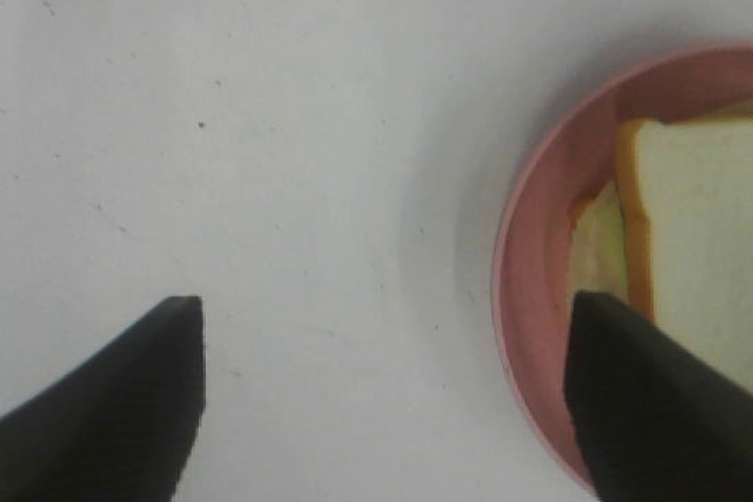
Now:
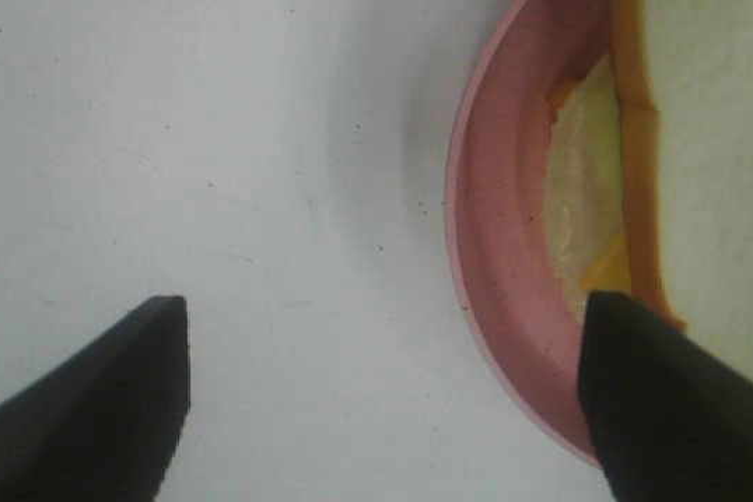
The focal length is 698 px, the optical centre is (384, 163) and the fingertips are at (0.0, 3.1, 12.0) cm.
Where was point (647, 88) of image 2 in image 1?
[641, 204]
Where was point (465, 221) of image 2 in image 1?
[505, 305]
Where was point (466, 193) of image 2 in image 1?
[506, 284]
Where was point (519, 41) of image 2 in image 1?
[547, 169]
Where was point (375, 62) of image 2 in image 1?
[436, 183]
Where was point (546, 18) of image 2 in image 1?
[567, 154]
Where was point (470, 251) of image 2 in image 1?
[511, 328]
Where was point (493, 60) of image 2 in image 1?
[529, 181]
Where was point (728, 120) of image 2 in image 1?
[701, 229]
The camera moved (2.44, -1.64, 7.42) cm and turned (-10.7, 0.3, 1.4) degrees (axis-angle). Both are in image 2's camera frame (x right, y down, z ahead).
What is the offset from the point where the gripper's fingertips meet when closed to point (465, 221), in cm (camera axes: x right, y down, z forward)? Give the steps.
In image 1: (505, 305)
Lens distortion: small
Corrected for the turn = (505, 305) rotated by (10.7, -0.3, -1.4) degrees = (501, 170)
Disparity in y = 170 - 221 = -51 px
Pixels from centre = 170 - 163 = 7 px
Depth = (focal length × move down - pixels from centre × move ahead) / disparity = (698 × (-1.64) - 7 × 7.42) / (-51) = (-1144.72 - 51.94) / (-51) = -1196.66 / (-51) = 23.5 cm
Right of the camera = (x - centre x) × depth / focal length = (465 - 384) × 23.5 / 698 = 2.7 cm
Down from the camera = (y - centre y) × depth / focal length = (221 - 163) × 23.5 / 698 = 2.0 cm
Offset = (right, down, depth) - fingertips = (2.7, 2.0, 23.5) - (0.0, 3.1, 12.0) = (2.7, -1.1, 11.5) cm
Would closing now pinch that exact spot? no
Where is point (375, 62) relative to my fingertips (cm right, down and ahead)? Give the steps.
In image 1: (436, 183)
Lens distortion: small
Corrected for the turn = (436, 183) rotated by (10.7, -0.3, -1.4) degrees = (432, 50)
Disparity in x = 432 - 375 = 57 px
Pixels from centre = 432 - 384 = 48 px
Depth = (focal length × move right - pixels from centre × move ahead) / disparity = (698 × 2.44 - 48 × 7.42) / 57 = (1703.12 - 356.16) / 57 = 1346.96 / 57 = 23.6 cm
Right of the camera = (x - centre x) × depth / focal length = (375 - 384) × 23.6 / 698 = -0.3 cm
Down from the camera = (y - centre y) × depth / focal length = (62 - 163) × 23.6 / 698 = -3.4 cm
Offset = (right, down, depth) - fingertips = (-0.3, -3.4, 23.6) - (0.0, 3.1, 12.0) = (-0.3, -6.5, 11.6) cm
Would closing now pinch that exact spot? no
